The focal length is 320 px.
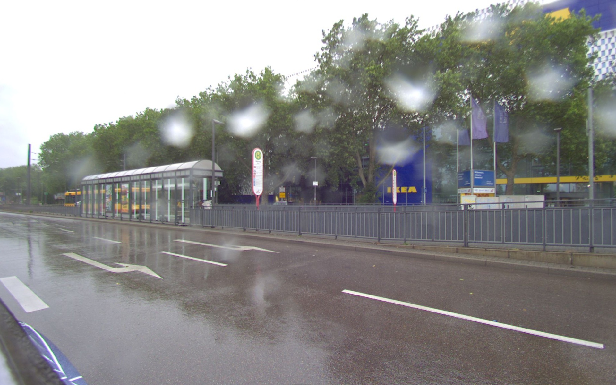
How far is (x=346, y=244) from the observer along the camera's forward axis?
8.70 metres

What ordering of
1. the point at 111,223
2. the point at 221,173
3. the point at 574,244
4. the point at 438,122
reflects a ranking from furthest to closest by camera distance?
1. the point at 438,122
2. the point at 111,223
3. the point at 221,173
4. the point at 574,244

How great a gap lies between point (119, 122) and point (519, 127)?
217ft

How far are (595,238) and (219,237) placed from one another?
34.1 feet

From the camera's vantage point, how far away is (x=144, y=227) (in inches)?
641

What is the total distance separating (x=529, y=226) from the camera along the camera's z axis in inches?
254

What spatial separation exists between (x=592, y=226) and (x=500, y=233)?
145 cm

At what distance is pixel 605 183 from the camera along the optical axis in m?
42.5

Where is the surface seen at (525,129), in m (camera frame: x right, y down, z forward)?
(20.27, -5.50, 29.24)

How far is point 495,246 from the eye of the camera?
6.83m

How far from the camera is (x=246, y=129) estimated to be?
37722 millimetres

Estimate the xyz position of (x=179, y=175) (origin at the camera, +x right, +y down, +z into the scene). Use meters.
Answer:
(-5.99, -0.73, 15.50)

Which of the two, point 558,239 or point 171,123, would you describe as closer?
point 558,239

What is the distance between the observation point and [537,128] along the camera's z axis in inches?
1200

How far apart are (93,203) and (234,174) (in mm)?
26422

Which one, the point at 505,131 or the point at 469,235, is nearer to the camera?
the point at 469,235

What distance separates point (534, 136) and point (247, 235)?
30.7 metres

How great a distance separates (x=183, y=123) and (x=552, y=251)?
3917 cm

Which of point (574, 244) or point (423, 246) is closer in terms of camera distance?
point (574, 244)

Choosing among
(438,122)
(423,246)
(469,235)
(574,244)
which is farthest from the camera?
(438,122)

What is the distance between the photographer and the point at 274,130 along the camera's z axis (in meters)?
38.3

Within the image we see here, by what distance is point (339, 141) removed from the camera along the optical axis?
1303 inches

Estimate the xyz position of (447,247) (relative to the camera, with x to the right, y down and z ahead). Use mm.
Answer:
(3307, 1238, 7328)
